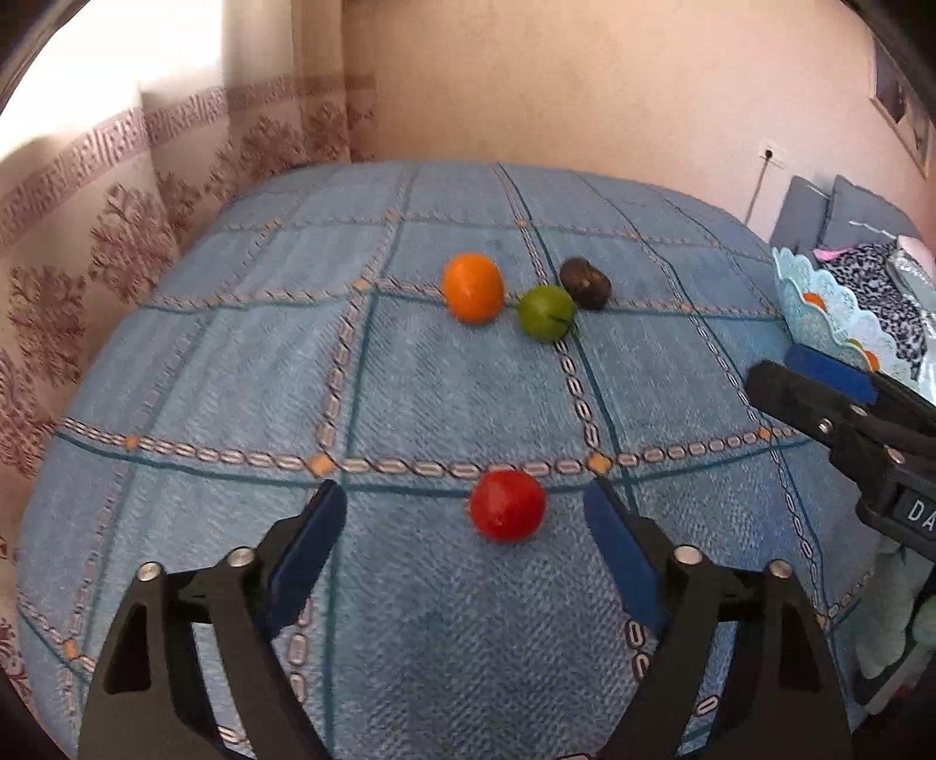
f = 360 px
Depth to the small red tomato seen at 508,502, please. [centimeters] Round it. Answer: 13 cm.
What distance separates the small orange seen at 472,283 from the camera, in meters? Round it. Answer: 0.20 m.
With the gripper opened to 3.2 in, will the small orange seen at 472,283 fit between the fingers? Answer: Yes.
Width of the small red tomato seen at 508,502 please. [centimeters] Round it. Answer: 3 cm.
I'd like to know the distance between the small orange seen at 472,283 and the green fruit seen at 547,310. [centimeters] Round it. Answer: 5 cm.
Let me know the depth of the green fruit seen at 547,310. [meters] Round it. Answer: 0.20 m.
